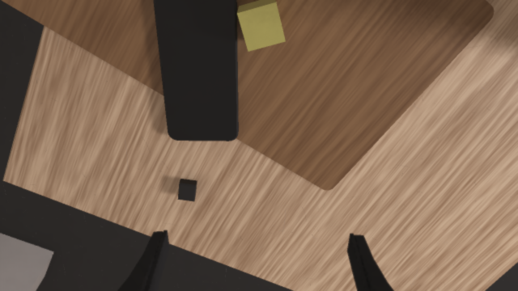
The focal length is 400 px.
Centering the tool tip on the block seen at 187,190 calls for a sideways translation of 85 mm to the left.
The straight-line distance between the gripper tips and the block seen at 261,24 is 263 mm.
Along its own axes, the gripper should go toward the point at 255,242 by 8 mm to the left and 279 mm down.
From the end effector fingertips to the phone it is 297 mm.
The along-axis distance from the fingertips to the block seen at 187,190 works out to 285 mm.
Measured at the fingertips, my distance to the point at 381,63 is 323 mm.
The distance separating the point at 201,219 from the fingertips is 389 mm.
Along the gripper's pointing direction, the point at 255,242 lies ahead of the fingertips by 297 mm.
